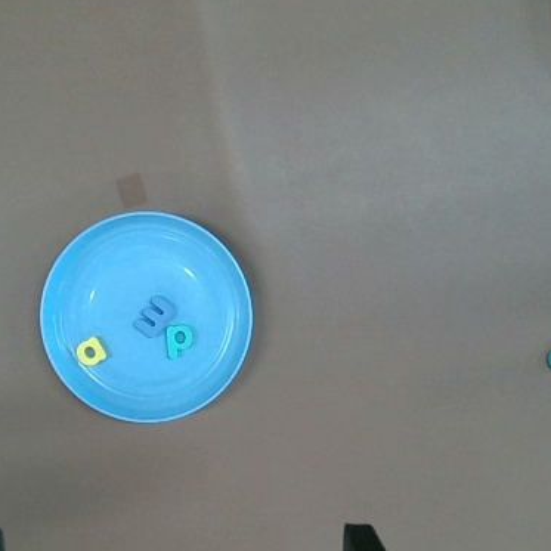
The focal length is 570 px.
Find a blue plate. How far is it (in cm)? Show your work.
Location: (141, 256)
Endpoints: (40, 317), (251, 317)
Apparent size = 251 − 40 = 211 px
Physical size ≈ 19.8 cm
Depth = focal length × physical size / apparent size = 570 × 19.8 / 211 = 53.5 cm
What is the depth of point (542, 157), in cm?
55.9
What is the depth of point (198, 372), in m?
0.557
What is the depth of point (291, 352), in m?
0.567
